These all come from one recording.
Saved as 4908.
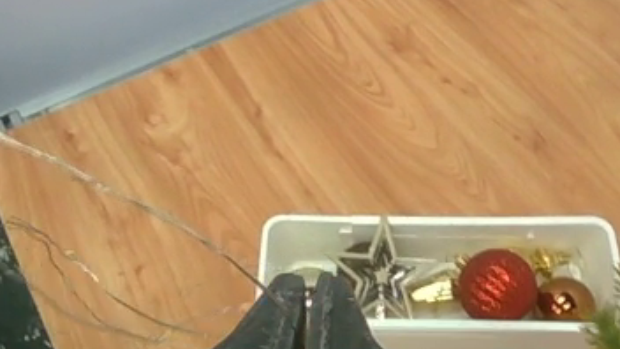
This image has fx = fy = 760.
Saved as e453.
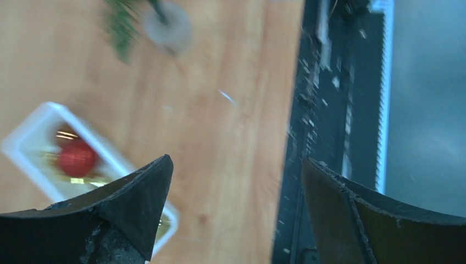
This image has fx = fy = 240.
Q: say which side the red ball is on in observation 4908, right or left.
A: right
